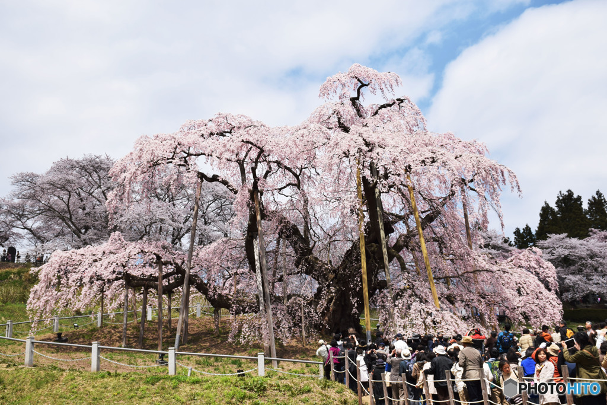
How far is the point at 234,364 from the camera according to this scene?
1538cm

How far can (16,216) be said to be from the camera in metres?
34.6

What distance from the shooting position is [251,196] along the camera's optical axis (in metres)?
18.0

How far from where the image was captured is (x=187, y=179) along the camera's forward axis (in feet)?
60.2

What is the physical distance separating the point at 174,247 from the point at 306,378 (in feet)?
64.3

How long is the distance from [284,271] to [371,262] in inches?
153

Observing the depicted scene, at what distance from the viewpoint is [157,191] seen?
3425 centimetres

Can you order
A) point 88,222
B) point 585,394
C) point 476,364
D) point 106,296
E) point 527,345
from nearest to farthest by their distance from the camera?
1. point 585,394
2. point 476,364
3. point 527,345
4. point 106,296
5. point 88,222

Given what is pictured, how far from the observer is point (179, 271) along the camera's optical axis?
20.0 meters

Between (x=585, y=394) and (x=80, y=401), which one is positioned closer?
(x=585, y=394)

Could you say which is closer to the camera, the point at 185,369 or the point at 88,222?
the point at 185,369

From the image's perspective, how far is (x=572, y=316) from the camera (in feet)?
112

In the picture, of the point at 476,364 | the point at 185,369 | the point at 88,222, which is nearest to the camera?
the point at 476,364

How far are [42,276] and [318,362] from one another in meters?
14.4

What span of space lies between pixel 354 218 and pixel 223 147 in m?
6.59

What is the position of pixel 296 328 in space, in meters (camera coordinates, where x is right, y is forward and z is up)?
(-0.31, 19.02, -5.80)

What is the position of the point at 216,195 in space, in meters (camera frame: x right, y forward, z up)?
(-7.40, 35.25, 0.56)

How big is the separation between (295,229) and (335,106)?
625cm

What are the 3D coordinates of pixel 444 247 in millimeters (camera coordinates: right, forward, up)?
(6008, 17656, -1922)

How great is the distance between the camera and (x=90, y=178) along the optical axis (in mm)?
33406

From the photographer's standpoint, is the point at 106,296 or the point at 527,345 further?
the point at 106,296

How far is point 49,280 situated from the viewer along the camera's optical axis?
19.2 m

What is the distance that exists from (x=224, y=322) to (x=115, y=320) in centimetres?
640
